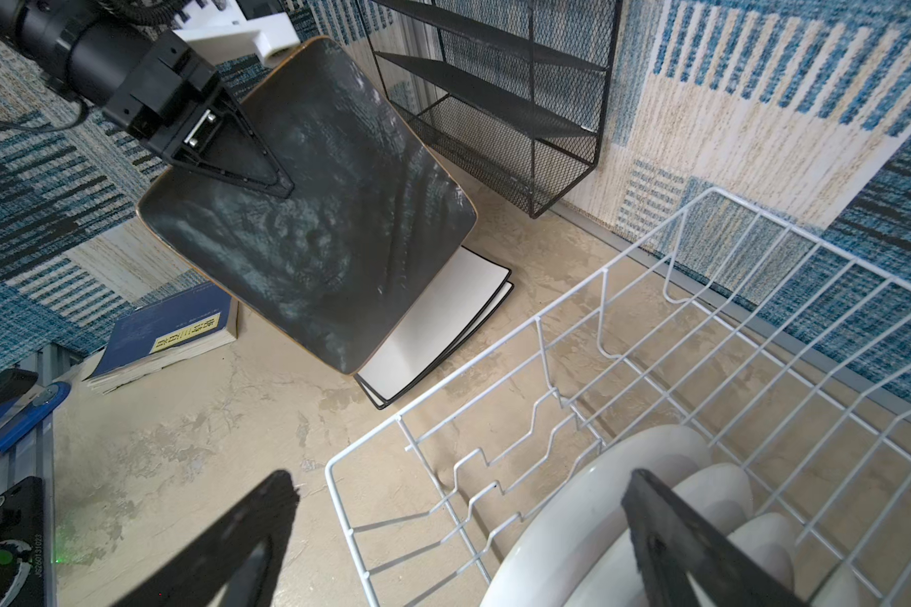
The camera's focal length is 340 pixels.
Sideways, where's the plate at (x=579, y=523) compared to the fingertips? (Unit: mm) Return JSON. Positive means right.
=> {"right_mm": 55}
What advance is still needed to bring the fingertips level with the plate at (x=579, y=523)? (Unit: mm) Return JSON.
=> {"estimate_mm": 34}
